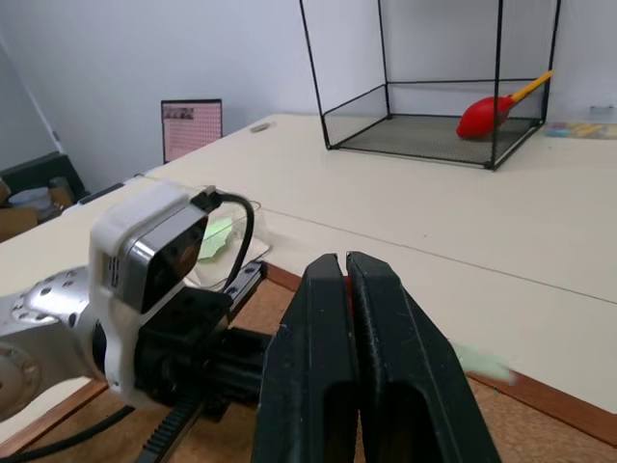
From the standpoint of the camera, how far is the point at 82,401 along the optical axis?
27.6 cm

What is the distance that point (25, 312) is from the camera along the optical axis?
210mm

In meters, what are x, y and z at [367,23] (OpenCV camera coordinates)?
(0.116, -0.382, 0.690)

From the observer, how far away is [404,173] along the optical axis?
1.729 ft

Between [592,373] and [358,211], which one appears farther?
[358,211]

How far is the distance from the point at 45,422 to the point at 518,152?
581 millimetres

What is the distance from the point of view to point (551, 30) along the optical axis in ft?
1.680

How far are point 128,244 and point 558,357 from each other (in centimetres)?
26.7

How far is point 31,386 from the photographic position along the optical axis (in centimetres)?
20.6

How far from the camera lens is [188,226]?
0.536ft

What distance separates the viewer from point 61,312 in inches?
8.03

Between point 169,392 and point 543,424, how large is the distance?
0.637 ft

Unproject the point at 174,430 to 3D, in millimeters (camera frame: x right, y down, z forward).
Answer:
(-57, 88, 167)

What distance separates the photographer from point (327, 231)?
1.449 feet

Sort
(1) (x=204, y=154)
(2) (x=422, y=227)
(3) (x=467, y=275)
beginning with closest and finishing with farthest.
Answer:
(3) (x=467, y=275) → (2) (x=422, y=227) → (1) (x=204, y=154)

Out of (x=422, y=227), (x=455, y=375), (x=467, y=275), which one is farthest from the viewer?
(x=422, y=227)

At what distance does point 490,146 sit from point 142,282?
523mm

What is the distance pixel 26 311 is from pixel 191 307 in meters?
0.103

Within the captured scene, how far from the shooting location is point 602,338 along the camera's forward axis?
252 millimetres

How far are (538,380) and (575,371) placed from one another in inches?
1.54

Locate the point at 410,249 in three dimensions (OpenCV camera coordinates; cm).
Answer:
(10.5, 1.7, 37.8)

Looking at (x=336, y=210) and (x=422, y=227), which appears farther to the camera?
(x=336, y=210)

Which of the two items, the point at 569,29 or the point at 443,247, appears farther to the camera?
the point at 569,29
